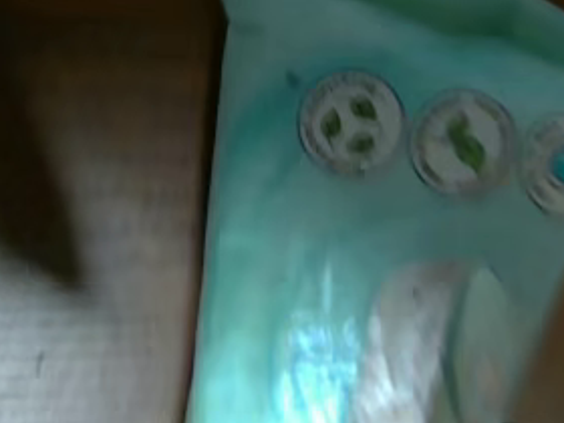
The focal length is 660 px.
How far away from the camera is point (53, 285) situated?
110 mm

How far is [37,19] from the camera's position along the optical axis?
9.5 centimetres

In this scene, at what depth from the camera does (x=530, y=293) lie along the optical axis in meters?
0.14

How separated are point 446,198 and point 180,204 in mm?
45

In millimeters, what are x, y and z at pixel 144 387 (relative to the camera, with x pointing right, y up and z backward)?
(-27, -34, -124)

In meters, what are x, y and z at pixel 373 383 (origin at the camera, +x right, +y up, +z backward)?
(0.017, -0.031, -0.117)

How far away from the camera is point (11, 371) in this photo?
113mm

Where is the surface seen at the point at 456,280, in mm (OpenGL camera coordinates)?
(31, -12, -115)

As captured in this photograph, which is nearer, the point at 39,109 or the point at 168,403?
the point at 39,109

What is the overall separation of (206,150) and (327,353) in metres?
0.04

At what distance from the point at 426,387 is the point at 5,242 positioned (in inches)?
3.04

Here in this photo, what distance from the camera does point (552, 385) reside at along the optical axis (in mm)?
165

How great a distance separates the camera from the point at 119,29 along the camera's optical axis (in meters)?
0.10

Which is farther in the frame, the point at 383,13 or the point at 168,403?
the point at 168,403

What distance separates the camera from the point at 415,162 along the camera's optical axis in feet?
0.36

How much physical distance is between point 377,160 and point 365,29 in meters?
0.02

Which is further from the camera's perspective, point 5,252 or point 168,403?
point 168,403

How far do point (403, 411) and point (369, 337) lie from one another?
0.057 feet

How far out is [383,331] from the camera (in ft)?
0.37

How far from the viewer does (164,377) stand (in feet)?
0.41

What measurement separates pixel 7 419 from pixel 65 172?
0.05 m
